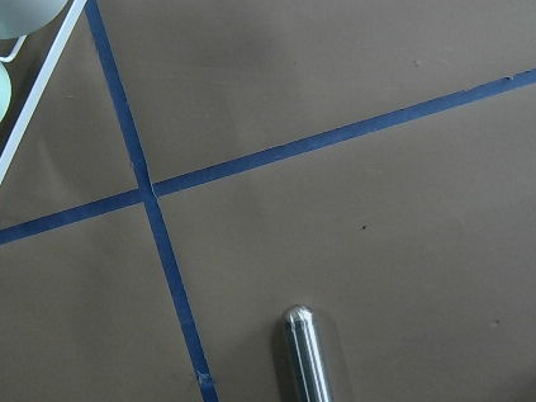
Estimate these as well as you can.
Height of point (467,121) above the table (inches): 0.0
